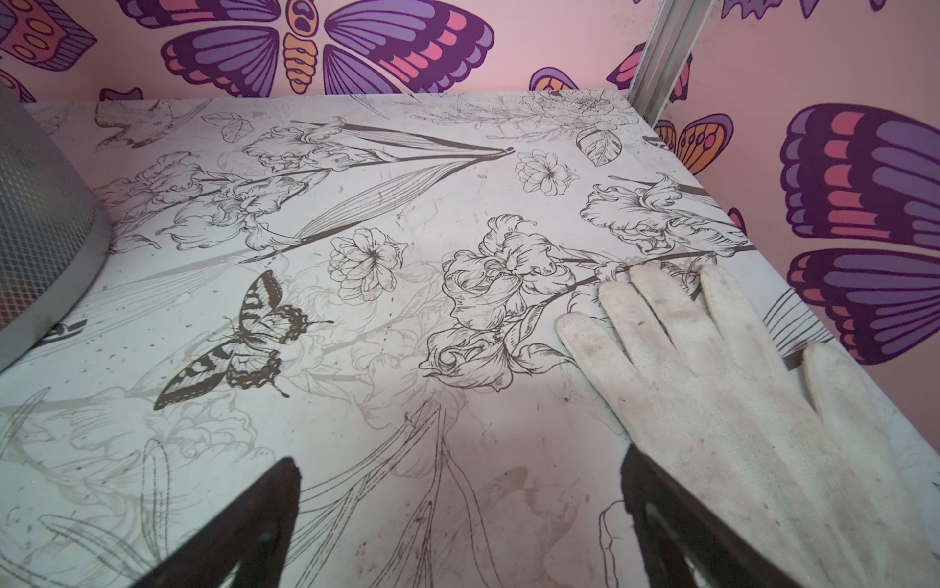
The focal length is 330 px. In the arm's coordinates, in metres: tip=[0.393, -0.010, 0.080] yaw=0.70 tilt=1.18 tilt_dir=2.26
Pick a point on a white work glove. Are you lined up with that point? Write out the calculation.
White work glove: at (791, 472)
Going straight down, the gripper lands at: (460, 519)
Offset right in the image ≈ 0.157 m
Offset up in the image ≈ 0.018 m
Image right, in the arm's axes = (cos(yaw), sin(yaw)) = (cos(0.70), sin(0.70)) = (0.765, 0.644)
Image up, in the arm's axes = (-sin(yaw), cos(yaw)) = (-0.644, 0.765)
Move = offset right × image right + offset up × image up = 0.157 × (0.765, 0.644) + 0.018 × (-0.644, 0.765) = (0.109, 0.115) m
Target = tip + move = (0.393, -0.010) + (0.109, 0.115) = (0.502, 0.105) m
Distance to move = √(0.109² + 0.115²) = 0.158 m
Lined up (within 0.02 m)? 0.158 ≥ 0.02, so no
